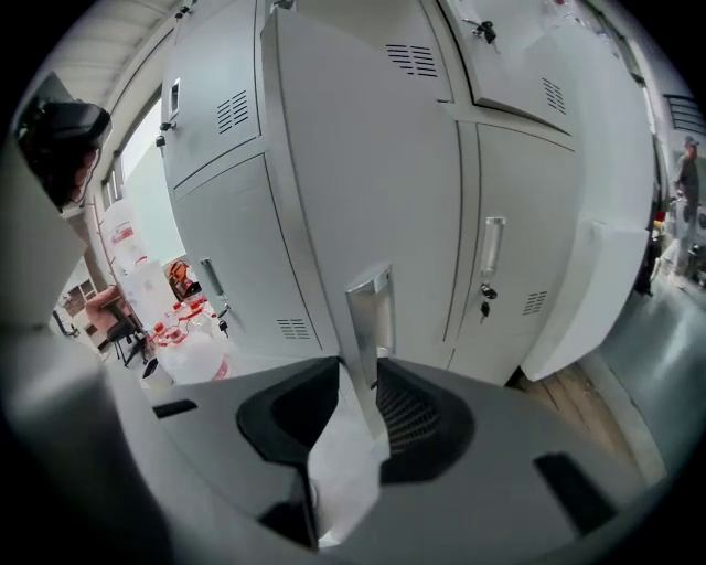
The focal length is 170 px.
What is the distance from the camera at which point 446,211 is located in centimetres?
22.9

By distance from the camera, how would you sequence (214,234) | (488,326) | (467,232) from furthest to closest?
(488,326)
(214,234)
(467,232)

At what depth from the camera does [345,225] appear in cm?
25.5

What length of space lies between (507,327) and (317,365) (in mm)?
461

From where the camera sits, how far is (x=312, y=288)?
1.022ft

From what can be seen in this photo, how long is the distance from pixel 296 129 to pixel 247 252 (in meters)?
0.231

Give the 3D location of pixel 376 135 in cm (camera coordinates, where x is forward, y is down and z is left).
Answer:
(18.9, -20.0, -3.0)

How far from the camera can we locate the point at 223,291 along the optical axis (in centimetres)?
33.8

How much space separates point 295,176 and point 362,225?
13.1 centimetres

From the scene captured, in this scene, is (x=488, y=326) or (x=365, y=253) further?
(x=488, y=326)

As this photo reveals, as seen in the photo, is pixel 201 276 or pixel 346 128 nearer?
pixel 346 128

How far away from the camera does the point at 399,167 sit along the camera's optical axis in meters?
0.208

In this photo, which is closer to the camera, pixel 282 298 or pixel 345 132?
pixel 345 132

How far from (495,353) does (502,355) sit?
1.47 inches

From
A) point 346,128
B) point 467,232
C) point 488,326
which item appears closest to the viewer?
point 346,128

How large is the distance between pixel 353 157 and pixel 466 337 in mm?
424

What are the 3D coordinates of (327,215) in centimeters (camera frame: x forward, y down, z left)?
(25.0, -9.8, 4.4)

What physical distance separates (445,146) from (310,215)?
0.753 ft

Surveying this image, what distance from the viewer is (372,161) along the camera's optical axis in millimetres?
208

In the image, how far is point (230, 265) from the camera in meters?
0.305

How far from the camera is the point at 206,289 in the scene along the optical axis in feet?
1.119

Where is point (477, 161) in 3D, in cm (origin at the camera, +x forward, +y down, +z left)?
(18.7, -17.6, -18.3)

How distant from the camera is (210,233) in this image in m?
0.276
